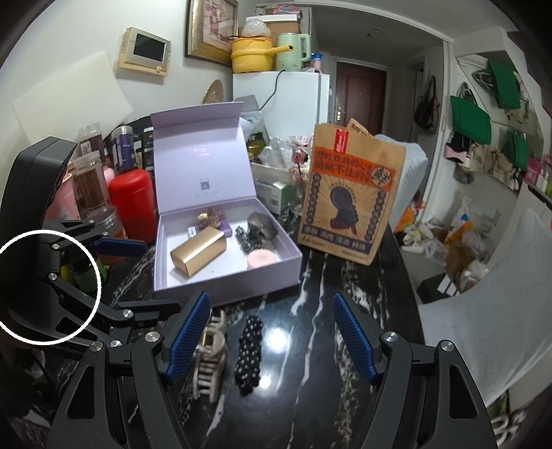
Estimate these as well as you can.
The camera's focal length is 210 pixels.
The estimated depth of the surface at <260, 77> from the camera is 86.6 cm.
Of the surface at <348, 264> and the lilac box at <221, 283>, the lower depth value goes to the lilac box at <221, 283>.
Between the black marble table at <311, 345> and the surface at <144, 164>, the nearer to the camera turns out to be the black marble table at <311, 345>.
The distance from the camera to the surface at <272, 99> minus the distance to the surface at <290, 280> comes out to 59.5 cm.
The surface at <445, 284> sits 105.4 cm from the camera.
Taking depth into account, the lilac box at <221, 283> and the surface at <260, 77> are 105.2 cm apart.
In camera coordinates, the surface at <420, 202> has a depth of 165.7 cm.
